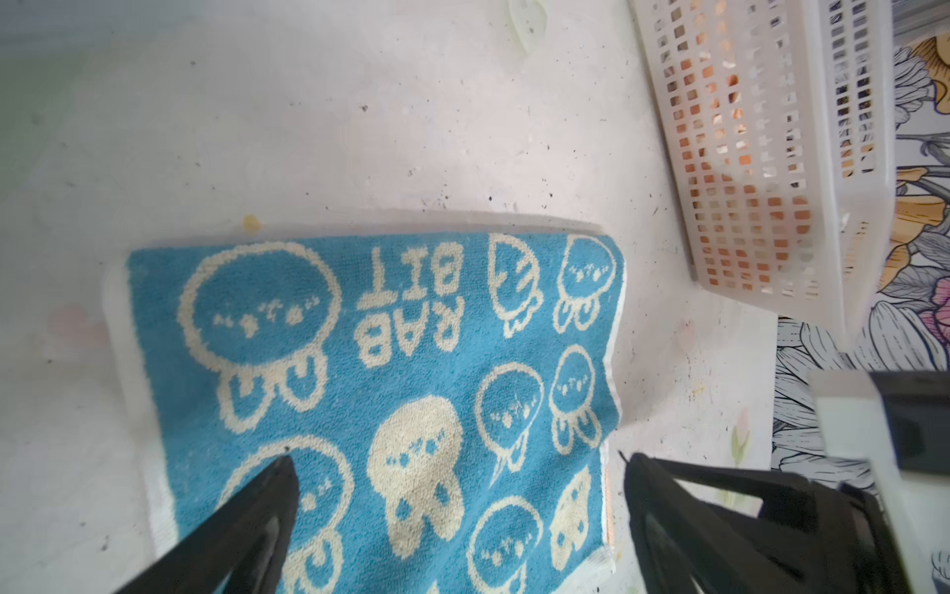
- Euclidean distance to the towel near (403,360) from fingertips: 7.3 cm
- distance, fingertips to the white basket near (773,75): 28.1 cm
